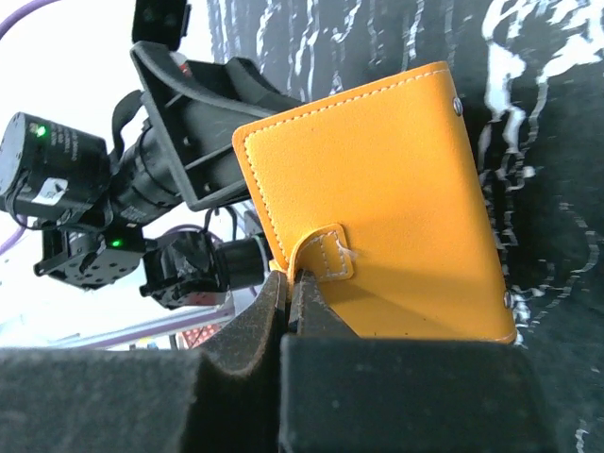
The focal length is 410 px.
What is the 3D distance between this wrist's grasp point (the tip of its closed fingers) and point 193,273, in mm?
324

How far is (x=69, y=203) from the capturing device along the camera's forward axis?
0.941 feet

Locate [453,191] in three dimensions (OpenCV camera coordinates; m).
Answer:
(0.051, -0.012, 0.135)

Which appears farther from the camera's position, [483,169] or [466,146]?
[483,169]

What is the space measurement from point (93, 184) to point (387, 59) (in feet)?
0.69

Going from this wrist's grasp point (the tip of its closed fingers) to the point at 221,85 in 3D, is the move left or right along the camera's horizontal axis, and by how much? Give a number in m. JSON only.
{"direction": "left", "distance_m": 0.053}

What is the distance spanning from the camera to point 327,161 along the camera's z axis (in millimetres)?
136

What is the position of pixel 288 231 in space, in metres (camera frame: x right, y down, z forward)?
(-0.005, 0.002, 0.142)

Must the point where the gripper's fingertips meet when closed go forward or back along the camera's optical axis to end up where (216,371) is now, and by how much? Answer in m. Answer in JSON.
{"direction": "back", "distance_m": 0.108}

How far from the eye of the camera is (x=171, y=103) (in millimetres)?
236

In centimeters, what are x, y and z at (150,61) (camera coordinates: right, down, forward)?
(-8.4, -9.2, 23.0)

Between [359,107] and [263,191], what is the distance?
0.138ft

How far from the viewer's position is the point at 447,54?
0.20 meters

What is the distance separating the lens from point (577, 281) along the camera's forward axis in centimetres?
15.4

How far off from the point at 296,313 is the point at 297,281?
1.28 inches

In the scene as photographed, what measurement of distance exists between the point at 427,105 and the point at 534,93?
0.195 feet

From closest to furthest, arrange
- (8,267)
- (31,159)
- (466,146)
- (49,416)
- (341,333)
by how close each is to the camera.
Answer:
(49,416) → (341,333) → (466,146) → (31,159) → (8,267)

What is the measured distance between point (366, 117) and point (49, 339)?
45.8 cm

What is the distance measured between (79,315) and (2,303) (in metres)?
0.08

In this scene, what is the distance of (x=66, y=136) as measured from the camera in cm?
27.2

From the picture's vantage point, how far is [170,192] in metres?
0.30

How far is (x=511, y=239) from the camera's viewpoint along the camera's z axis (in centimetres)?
18.0

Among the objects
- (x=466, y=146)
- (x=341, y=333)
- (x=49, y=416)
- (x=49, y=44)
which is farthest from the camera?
(x=49, y=44)

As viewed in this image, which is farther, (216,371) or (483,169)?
(483,169)

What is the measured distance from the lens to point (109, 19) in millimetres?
622

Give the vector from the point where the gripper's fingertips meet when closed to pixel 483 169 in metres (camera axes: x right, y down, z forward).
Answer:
(0.088, -0.046, 0.039)

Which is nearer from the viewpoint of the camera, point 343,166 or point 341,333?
point 341,333
